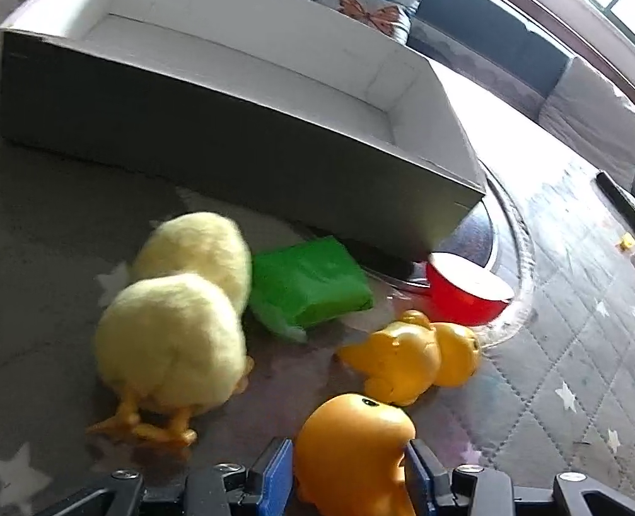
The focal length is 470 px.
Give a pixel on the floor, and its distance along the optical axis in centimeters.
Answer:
[547,333], 32.7 centimeters

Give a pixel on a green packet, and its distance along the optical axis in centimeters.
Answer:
(309, 283), 21.2 centimeters

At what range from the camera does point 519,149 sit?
55.9cm

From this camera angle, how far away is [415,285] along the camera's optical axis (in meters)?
0.29

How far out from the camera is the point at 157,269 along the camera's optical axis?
0.16 metres

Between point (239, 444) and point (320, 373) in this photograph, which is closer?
point (239, 444)

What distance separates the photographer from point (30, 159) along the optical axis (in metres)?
0.22

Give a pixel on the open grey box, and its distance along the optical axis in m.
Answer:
[234,143], 0.229 m

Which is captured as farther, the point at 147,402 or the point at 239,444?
the point at 239,444

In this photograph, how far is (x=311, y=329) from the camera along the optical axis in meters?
0.23

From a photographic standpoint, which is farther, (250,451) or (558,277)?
(558,277)

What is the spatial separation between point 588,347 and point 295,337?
28.2cm

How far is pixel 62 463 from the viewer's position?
0.14 m

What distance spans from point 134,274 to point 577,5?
112.74 inches

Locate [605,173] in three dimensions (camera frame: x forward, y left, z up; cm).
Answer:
(67.4, -47.5, 16.0)

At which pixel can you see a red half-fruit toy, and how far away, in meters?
(466, 288), 0.263 meters

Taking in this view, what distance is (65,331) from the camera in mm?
176

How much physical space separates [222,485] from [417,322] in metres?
0.15

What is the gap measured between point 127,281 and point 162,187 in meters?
0.07

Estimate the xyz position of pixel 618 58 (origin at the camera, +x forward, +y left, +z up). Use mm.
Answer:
(2235, -1768, 1307)

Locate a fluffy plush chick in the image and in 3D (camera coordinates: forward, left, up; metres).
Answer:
[176,333], at (0.133, 0.042, -0.021)

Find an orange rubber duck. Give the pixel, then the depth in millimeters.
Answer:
(353, 452), 143 millimeters

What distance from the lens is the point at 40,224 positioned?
0.661ft
